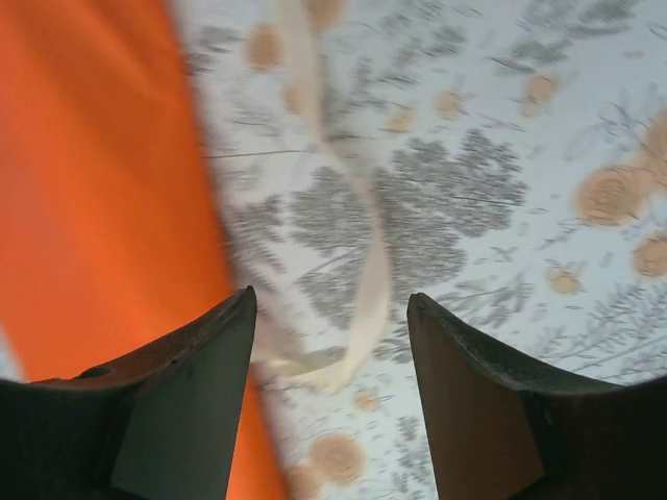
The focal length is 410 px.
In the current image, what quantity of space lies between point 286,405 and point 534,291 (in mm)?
187

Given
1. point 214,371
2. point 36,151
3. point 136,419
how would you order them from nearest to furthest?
point 136,419
point 214,371
point 36,151

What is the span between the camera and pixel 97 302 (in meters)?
0.27

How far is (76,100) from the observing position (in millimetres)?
236

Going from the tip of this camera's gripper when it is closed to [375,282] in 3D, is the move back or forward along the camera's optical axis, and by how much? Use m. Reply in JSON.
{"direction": "forward", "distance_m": 0.113}

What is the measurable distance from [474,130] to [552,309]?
4.35 inches

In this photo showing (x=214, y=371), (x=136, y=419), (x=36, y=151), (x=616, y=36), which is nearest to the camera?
(x=136, y=419)

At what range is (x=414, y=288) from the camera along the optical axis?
0.836ft

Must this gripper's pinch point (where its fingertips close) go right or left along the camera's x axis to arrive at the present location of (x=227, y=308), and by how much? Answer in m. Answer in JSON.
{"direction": "left", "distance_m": 0.030}

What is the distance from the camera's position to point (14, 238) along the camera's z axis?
0.915 ft

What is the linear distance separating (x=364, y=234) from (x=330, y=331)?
0.232ft

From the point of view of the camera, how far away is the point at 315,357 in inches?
11.21

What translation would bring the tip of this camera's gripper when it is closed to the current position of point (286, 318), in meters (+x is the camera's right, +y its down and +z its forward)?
(-0.033, 0.030, 0.138)

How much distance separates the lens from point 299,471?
0.997 ft

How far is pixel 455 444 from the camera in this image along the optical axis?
0.296 ft

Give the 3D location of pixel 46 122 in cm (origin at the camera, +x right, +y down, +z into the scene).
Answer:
(-16.8, -7.3, 23.6)

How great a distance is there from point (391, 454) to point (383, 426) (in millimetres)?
21

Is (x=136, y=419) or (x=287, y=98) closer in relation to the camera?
(x=136, y=419)

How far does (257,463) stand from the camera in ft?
0.93

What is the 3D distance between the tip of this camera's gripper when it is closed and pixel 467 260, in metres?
0.12

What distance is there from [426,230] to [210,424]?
180 mm

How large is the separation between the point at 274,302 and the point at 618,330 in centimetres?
20.8

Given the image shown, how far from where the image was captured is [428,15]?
8.96 inches

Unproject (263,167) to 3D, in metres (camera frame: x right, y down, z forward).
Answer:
(-0.049, -0.055, 0.275)

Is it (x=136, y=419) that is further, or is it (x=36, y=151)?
(x=36, y=151)

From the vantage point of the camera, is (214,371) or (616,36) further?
(616,36)

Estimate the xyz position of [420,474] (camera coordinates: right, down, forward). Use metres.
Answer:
(0.057, 0.152, 0.273)
